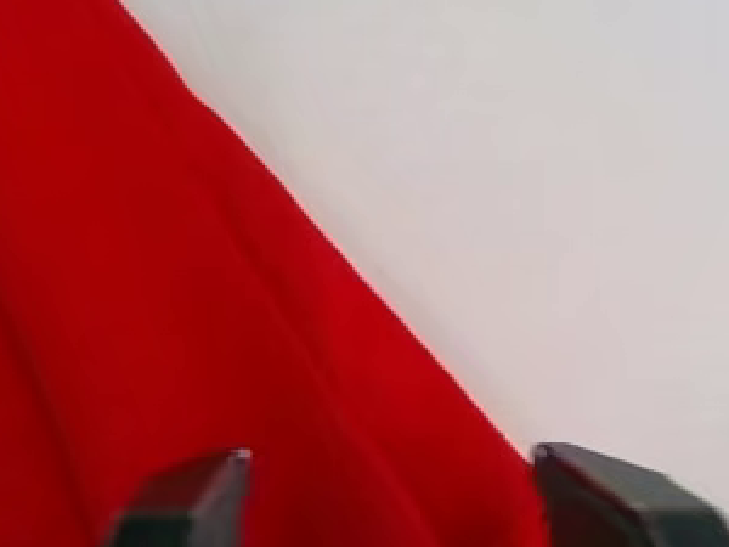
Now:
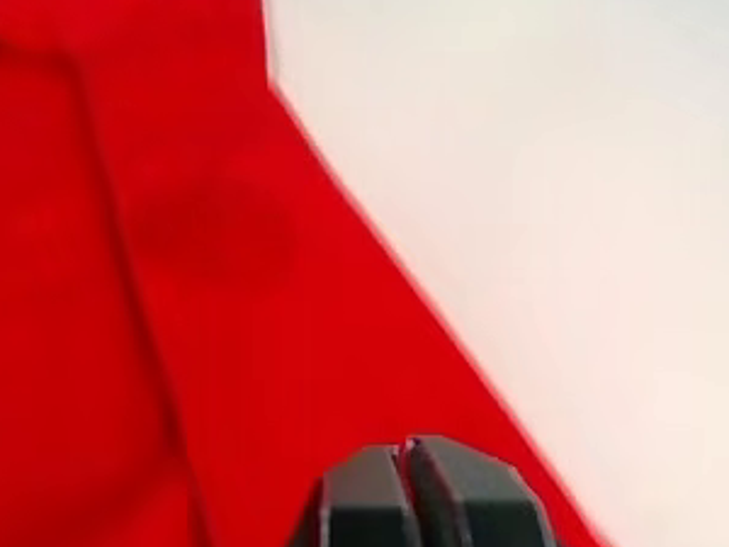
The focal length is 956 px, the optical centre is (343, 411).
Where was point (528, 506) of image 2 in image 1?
on the gripper
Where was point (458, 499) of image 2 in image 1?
on the gripper
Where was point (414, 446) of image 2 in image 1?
on the gripper
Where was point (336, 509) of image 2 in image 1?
on the gripper
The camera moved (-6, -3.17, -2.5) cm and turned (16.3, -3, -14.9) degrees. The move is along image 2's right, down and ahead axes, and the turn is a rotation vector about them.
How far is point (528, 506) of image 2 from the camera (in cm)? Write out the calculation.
Same point in image 1: it moves with the camera, so can't triangulate
Depth by eye ≈ 7.3 cm
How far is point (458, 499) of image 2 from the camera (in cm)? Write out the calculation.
Same point in image 1: it moves with the camera, so can't triangulate
Depth by eye ≈ 7.3 cm
